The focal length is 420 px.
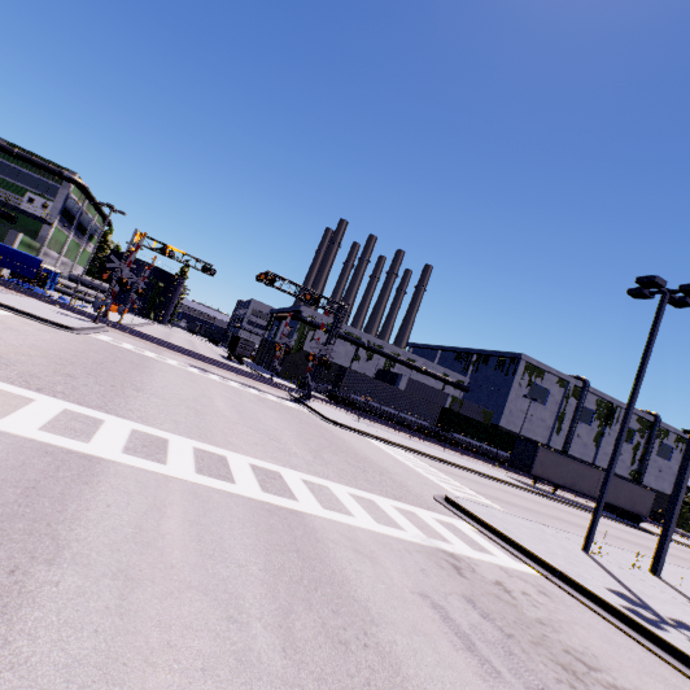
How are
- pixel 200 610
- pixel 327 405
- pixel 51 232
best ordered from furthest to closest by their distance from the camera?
pixel 51 232
pixel 327 405
pixel 200 610

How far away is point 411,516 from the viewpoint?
11316 mm

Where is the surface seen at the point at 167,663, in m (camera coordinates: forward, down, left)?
(3.35, 2.60, 1.45)

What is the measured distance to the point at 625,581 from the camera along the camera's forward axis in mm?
12716

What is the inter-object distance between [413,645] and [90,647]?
12.0ft

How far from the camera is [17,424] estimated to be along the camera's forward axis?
6.71 metres

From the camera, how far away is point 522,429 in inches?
2471

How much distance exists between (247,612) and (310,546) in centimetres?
242

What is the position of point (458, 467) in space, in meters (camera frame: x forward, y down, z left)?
(30.26, 8.72, -7.96)

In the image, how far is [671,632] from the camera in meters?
9.33

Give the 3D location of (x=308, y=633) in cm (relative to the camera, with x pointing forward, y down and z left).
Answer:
(451, 311, 41)

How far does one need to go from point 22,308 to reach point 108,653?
77.4 ft

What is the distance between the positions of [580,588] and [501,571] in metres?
2.18

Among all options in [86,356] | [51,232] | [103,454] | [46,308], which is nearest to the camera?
[103,454]

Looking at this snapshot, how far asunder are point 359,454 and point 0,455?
14532 millimetres

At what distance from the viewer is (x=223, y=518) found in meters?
6.46

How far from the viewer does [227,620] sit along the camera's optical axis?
4.17m

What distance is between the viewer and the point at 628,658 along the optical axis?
7642 millimetres

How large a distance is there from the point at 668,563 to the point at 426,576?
67.1 ft

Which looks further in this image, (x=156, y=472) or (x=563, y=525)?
(x=563, y=525)

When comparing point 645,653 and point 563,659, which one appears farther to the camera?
point 645,653

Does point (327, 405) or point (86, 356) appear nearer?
point (86, 356)

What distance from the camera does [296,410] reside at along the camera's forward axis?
1037 inches
